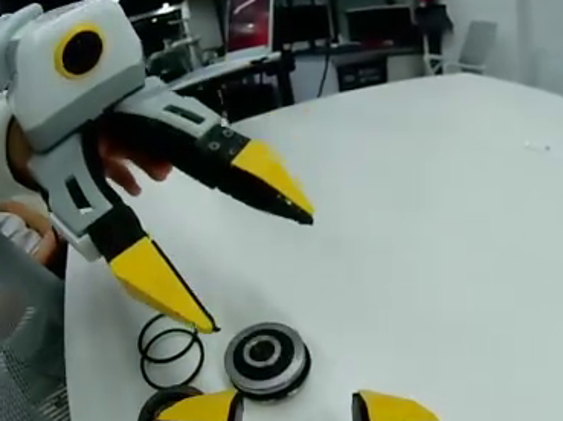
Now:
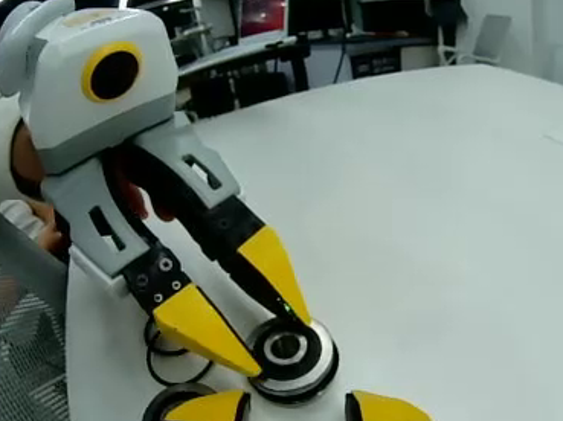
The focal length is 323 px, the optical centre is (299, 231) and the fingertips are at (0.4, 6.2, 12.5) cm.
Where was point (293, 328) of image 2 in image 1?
[270, 334]
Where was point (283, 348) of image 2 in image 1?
[259, 352]
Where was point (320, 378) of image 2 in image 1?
[293, 378]
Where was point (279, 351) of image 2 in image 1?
[256, 355]
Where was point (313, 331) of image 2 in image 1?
[287, 337]
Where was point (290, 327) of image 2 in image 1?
[268, 332]
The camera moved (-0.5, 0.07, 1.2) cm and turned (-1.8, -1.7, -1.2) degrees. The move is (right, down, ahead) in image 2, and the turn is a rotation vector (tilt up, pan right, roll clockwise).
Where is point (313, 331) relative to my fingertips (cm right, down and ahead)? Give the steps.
Same point in image 1: (287, 337)
Lens distortion: too large to triangulate
Depth ≈ 13.8 cm
Right of the camera = (x - centre x) * depth / focal length = (313 - 299) * 13.8 / 323 = 0.6 cm
Down from the camera = (y - centre y) * depth / focal length = (331 - 231) * 13.8 / 323 = 4.3 cm
From the fingertips = (right, down, depth) - fingertips = (0.6, 4.3, 13.8) - (0.4, 6.2, 12.5) = (0.2, -1.9, 1.3) cm
Between the fingers? maybe
